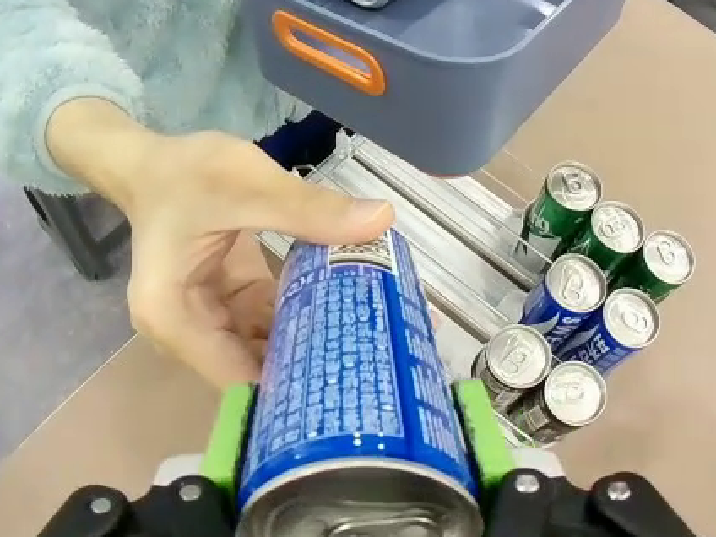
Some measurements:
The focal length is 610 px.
Query: Less than 0.3 meters between the lens and the can seen at (353, 379)?
Result: yep
Query: For this image, determine the depth of the surface at (156, 249).
Result: around 0.217 meters
Query: Does the camera see the surface at (27, 375) at a greater distance than the surface at (2, 478)?
Result: yep
Query: Compute the norm of the vector from the can seen at (353, 379) to the surface at (0, 97).
Result: around 0.269 meters
